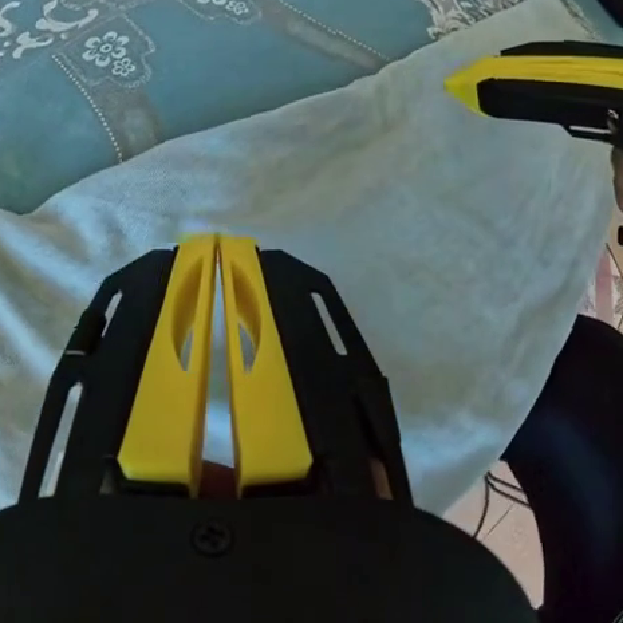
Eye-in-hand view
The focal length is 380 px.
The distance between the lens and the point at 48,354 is 21.8 cm.
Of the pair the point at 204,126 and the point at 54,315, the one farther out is the point at 204,126.
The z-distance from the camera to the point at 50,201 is 22.6 cm.
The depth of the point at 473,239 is 30.0 cm.
